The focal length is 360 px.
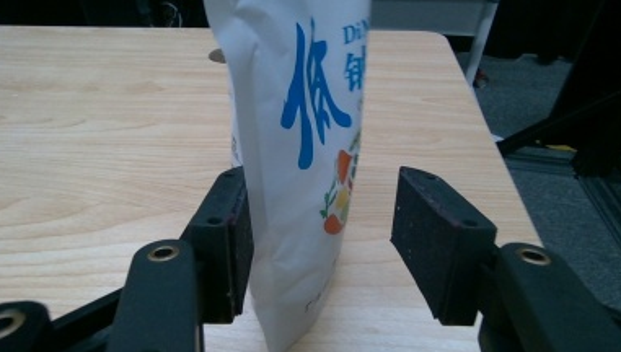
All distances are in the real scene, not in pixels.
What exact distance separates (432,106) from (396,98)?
0.032m

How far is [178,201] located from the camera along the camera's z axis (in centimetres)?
22.6

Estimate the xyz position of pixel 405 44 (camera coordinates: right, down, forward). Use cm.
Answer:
(10.9, -15.1, 41.4)

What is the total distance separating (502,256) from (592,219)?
1.252 metres

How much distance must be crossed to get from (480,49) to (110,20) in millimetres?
1474

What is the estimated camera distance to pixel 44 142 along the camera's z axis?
279 millimetres

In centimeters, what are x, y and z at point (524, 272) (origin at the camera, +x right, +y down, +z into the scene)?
(3.8, 1.7, 6.3)

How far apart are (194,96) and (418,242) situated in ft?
0.951

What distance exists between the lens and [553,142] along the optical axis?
120.3cm

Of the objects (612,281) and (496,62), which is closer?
(612,281)

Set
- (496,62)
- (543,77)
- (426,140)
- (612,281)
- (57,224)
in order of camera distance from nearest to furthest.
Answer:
(57,224) < (426,140) < (612,281) < (543,77) < (496,62)

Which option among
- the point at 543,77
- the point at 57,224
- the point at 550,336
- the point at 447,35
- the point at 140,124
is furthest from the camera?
the point at 543,77

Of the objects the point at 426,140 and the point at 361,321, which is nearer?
the point at 361,321

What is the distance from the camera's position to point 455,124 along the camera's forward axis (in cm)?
28.9

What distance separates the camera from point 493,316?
2.80 inches

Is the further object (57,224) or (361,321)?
(57,224)

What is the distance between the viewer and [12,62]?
0.402m

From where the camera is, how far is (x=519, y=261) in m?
0.066

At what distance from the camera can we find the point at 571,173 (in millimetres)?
1190

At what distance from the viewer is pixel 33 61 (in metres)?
0.403

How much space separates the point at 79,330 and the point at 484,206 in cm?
21.8

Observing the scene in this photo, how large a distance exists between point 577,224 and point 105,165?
121.0 centimetres

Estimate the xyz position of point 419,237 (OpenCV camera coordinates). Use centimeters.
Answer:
(2.7, 1.5, 9.0)
